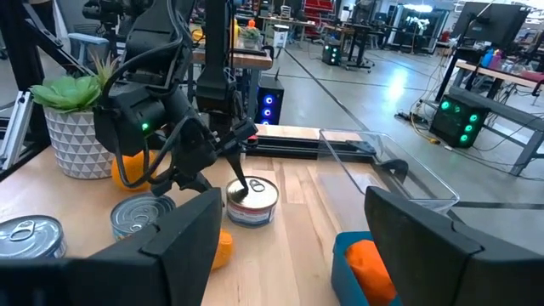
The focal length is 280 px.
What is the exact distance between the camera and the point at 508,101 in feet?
10.259

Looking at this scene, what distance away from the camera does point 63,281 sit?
3.5 centimetres

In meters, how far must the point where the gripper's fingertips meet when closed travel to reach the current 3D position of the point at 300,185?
0.454

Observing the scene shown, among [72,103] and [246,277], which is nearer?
[246,277]

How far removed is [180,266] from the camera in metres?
0.068

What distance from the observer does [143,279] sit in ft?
0.171

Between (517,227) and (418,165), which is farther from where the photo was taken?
(517,227)

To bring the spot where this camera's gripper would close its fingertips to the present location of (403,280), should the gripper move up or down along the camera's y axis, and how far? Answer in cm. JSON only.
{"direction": "down", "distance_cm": 2.1}

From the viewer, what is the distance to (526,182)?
2.478 metres

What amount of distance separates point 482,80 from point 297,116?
238.4 cm

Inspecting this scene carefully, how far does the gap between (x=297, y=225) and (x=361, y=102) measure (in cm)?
386.8

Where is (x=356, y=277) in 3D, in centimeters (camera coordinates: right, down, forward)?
(9.9, 14.7, 31.8)

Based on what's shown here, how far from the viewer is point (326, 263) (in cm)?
39.0

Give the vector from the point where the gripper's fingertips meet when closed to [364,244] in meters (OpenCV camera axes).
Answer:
(0.104, 0.096, 0.227)

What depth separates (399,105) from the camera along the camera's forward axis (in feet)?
13.331

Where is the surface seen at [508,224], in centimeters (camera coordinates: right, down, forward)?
(164.3, 51.3, 189.1)

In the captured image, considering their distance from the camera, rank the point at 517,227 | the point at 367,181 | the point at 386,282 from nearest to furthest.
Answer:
the point at 386,282
the point at 367,181
the point at 517,227

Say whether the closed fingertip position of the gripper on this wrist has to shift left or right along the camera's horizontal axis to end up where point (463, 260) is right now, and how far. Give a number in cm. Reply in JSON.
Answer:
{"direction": "right", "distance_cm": 3.2}

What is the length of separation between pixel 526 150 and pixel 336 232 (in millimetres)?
3037

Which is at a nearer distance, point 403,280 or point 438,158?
point 403,280

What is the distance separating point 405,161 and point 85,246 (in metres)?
0.566

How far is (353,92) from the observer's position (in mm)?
4461

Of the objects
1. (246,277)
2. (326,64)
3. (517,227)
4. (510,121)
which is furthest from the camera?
(326,64)

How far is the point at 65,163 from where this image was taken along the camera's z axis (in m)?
0.472

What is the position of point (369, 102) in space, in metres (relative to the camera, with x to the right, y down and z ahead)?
(1.448, -0.705, 4.050)

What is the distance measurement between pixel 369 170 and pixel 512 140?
3011 mm

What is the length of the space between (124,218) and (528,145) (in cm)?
330.9
